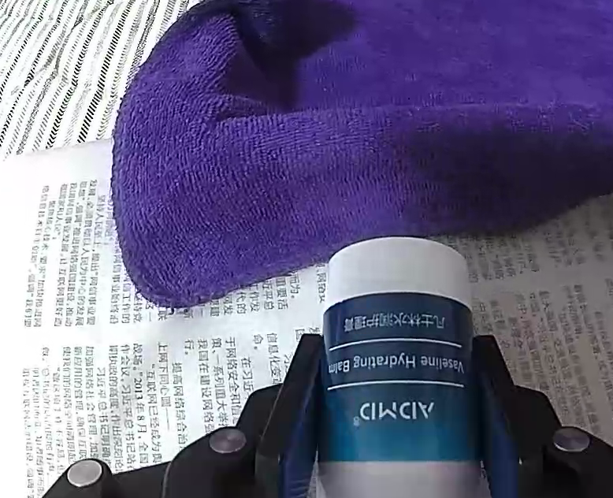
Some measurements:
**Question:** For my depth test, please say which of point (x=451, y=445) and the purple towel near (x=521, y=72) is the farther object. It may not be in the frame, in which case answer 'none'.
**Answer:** The purple towel near (x=521, y=72) is farther.

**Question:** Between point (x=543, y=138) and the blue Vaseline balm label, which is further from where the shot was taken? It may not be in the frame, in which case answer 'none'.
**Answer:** point (x=543, y=138)

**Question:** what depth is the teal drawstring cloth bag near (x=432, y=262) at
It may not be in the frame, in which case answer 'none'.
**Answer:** none

